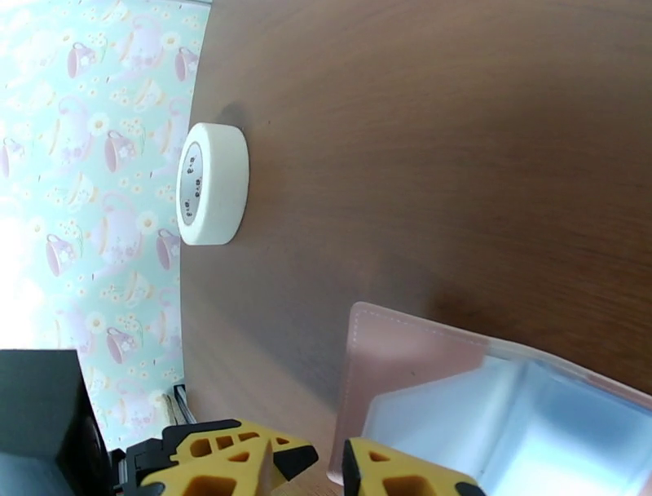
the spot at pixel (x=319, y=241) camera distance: 20.4 cm
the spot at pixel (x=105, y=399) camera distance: 48.6 cm
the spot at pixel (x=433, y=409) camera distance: 14.3 cm
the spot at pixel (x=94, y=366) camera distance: 46.7 cm
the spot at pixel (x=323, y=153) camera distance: 19.6 cm
